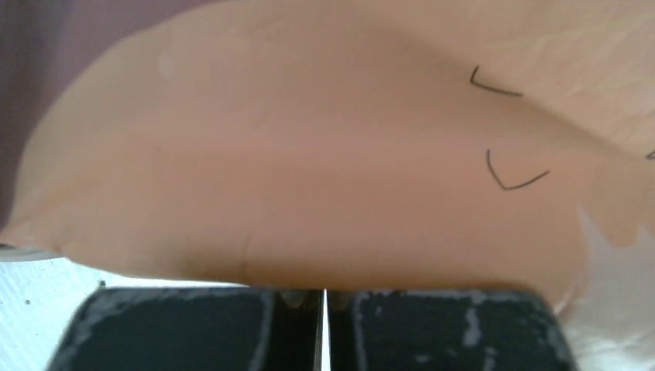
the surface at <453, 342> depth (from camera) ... 0.031 meters
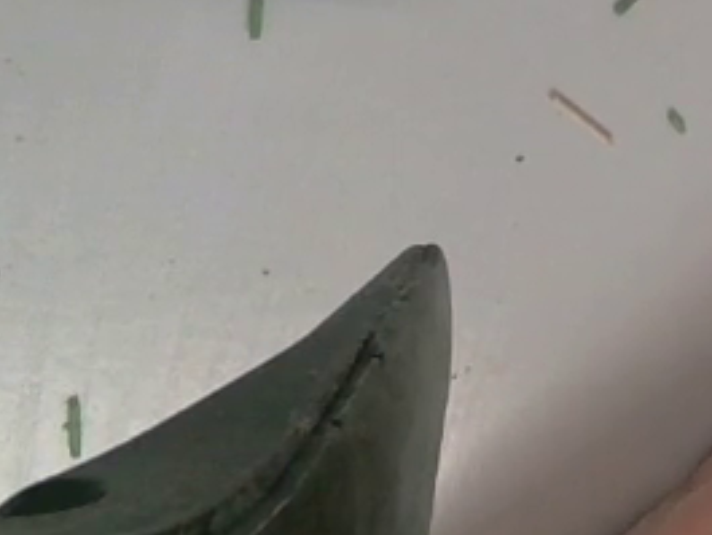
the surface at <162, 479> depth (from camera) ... 0.083 meters
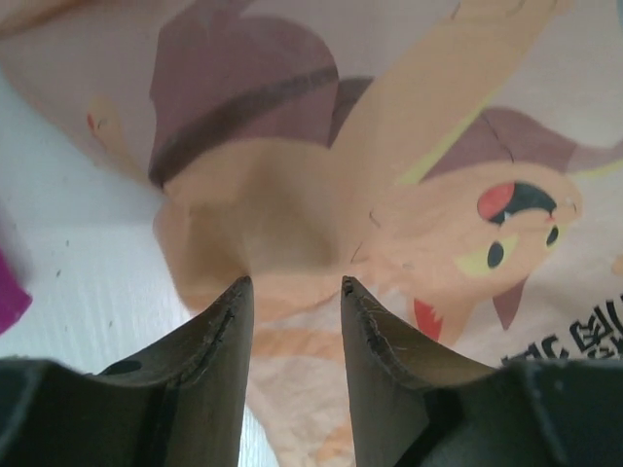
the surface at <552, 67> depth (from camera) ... 0.142 meters
